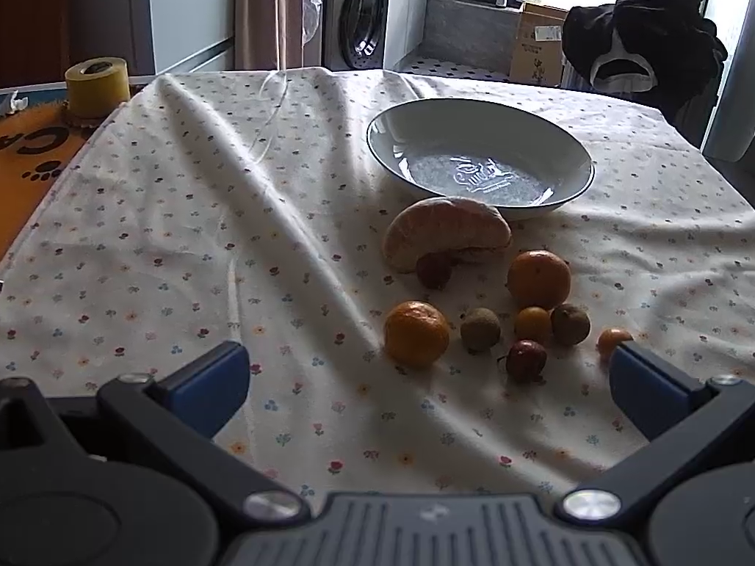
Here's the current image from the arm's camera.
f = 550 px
1. Which horizontal direction in the image must a gripper holding the yellow tape roll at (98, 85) go to deliver it to the larger round orange mandarin at (416, 330), right or left? Return JSON.
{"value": "right"}
2. Would pushing the larger round orange mandarin at (416, 330) to the right, as seen from the camera, move it toward the yellow tape roll? Return JSON.
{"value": "no"}
3. To hold on to the white plate at (510, 158) for as long as possible while panning, which way should the camera go, left or right? Return JSON.
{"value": "right"}
4. After a horizontal flip of this frame, like a selfie preview, where would the white plate at (510, 158) appear: left or right? Return JSON.
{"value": "left"}
